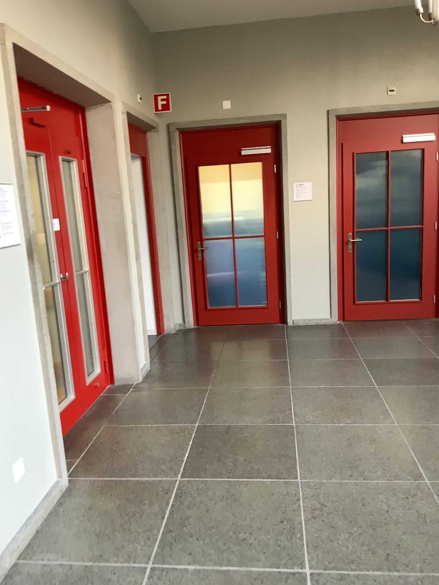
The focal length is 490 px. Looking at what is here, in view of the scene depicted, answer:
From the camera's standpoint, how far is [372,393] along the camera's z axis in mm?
3799

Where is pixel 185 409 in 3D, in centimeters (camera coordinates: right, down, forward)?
(-27, 91, 374)

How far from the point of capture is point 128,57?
4.53 meters

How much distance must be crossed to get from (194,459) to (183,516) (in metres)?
0.55

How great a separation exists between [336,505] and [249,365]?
2.18 metres

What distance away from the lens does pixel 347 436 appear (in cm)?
316

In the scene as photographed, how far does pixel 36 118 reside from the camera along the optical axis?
3207 mm

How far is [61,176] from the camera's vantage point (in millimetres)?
3525

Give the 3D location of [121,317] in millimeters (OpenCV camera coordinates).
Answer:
(-861, 233, 4219)

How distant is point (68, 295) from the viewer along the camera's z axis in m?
3.61

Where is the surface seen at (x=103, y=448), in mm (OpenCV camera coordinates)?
(-773, 1034, 3197)

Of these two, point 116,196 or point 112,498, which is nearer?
point 112,498

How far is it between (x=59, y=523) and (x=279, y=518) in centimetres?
111

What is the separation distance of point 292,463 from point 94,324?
2.05 meters

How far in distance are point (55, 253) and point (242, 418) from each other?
1781 millimetres

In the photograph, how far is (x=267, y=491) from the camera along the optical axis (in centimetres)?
264

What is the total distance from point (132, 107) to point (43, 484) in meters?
3.46

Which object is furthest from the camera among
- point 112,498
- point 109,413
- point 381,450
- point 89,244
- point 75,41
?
point 89,244

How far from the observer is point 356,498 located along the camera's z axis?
2527 millimetres

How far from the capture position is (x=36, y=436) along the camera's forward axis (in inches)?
100

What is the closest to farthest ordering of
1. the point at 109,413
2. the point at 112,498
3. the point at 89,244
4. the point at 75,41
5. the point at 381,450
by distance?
the point at 112,498 < the point at 381,450 < the point at 75,41 < the point at 109,413 < the point at 89,244
